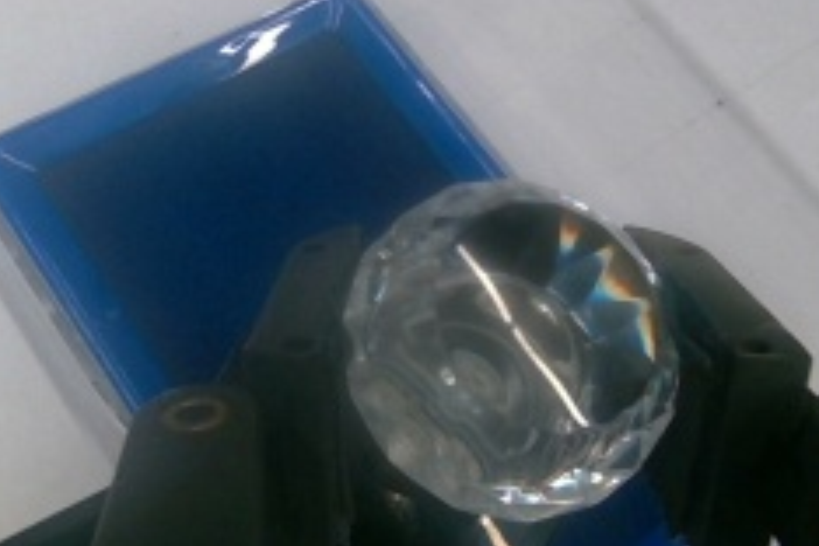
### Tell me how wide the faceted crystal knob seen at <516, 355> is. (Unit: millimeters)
Roughly 35 mm.

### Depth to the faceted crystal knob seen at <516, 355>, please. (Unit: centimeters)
Estimated at 8.2 cm.

